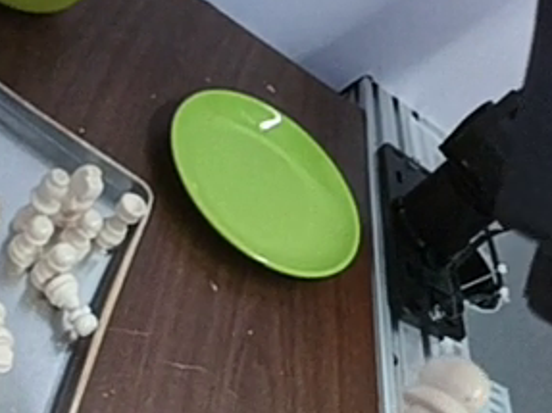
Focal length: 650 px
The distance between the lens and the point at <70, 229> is 30 cm.
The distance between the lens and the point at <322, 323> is 40 cm.
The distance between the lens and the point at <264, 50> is 57 cm.
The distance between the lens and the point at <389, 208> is 52 cm.
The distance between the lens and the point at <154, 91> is 43 cm.
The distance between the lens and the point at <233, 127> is 45 cm.
